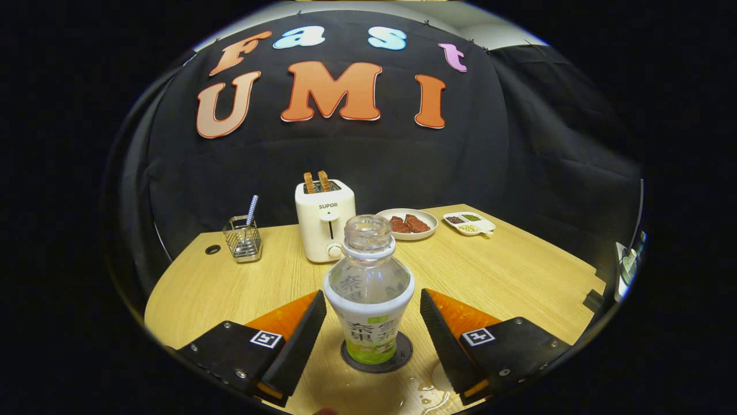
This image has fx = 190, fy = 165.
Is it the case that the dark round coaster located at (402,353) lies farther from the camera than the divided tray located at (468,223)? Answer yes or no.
No
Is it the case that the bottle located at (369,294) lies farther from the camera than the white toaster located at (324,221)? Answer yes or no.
No
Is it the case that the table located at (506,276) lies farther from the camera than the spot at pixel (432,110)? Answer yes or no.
No
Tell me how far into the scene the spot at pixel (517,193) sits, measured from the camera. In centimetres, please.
Seen from the camera, the spot at pixel (517,193) lies at a depth of 93.1 centimetres.
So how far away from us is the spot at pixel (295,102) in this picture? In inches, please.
The spot at pixel (295,102) lies at roughly 19.1 inches from the camera.
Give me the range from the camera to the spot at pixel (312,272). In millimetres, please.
The estimated depth of the spot at pixel (312,272) from the camera is 354 millimetres.
